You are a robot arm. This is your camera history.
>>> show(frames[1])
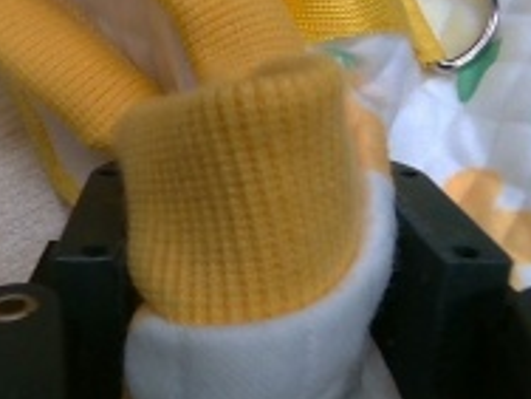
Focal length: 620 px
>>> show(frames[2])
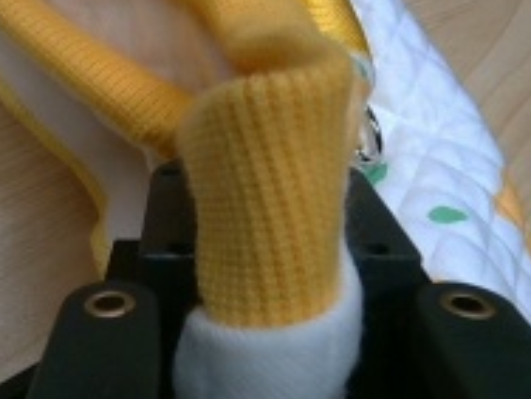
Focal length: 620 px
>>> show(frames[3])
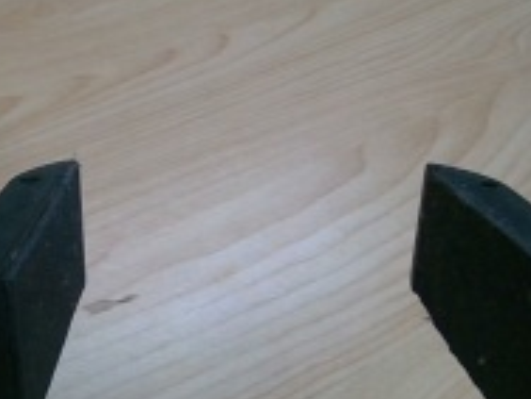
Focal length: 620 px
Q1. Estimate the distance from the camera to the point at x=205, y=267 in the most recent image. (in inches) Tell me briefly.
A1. 9.4 in, roughly.

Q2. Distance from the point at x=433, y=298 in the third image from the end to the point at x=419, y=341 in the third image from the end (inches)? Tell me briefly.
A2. Somewhere around 0.3 in.

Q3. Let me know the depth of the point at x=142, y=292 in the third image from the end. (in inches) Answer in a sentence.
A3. The camera is 2.7 in from the point at x=142, y=292 in the third image from the end.

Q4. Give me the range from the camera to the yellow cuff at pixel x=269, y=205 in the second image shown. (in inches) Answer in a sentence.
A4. The yellow cuff at pixel x=269, y=205 in the second image shown sits about 2.6 in away.

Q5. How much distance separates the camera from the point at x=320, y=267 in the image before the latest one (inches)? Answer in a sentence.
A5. Its depth is about 2.7 in.

